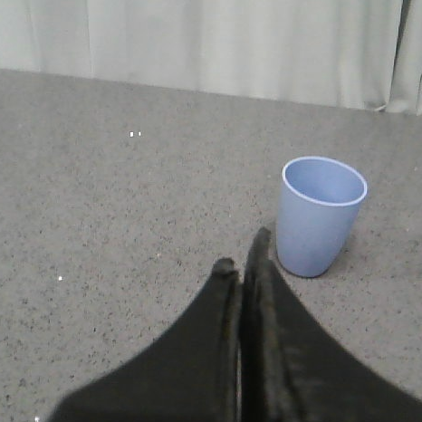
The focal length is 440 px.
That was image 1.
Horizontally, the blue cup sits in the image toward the right.
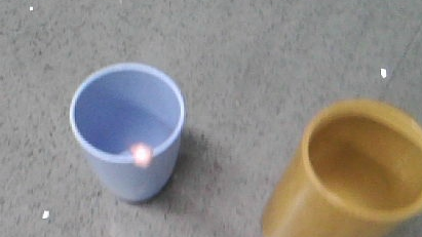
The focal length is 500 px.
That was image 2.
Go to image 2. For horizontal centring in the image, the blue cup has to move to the right.
